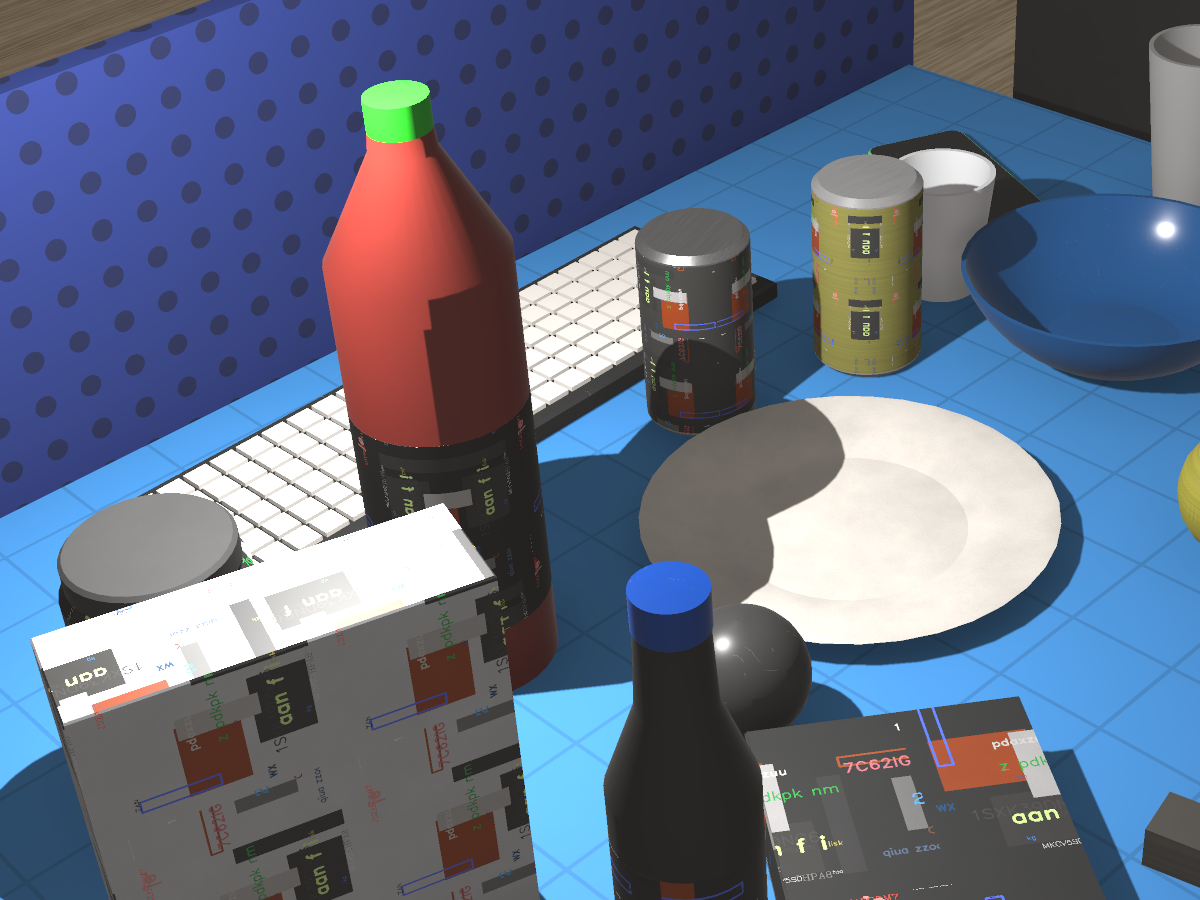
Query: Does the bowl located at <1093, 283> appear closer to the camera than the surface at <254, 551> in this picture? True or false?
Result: False
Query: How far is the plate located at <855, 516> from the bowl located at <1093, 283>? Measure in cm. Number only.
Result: 28.7
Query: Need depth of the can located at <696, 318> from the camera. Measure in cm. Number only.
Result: 114.4
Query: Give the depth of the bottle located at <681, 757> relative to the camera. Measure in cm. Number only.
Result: 72.4
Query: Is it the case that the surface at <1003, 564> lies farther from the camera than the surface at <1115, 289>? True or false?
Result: False
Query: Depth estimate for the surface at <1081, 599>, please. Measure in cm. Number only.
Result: 104.3
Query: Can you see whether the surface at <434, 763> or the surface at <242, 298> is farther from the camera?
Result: surface at <242, 298>
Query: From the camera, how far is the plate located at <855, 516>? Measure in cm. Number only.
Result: 111.1
